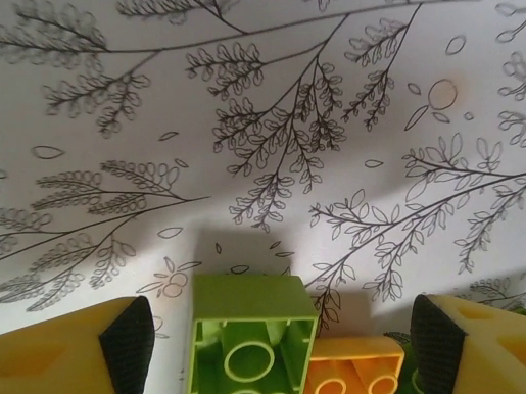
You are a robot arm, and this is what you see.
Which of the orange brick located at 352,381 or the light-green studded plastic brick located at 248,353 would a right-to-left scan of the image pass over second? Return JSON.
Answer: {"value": "the light-green studded plastic brick"}
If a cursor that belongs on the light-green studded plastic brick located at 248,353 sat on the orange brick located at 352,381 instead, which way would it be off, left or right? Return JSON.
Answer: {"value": "right"}
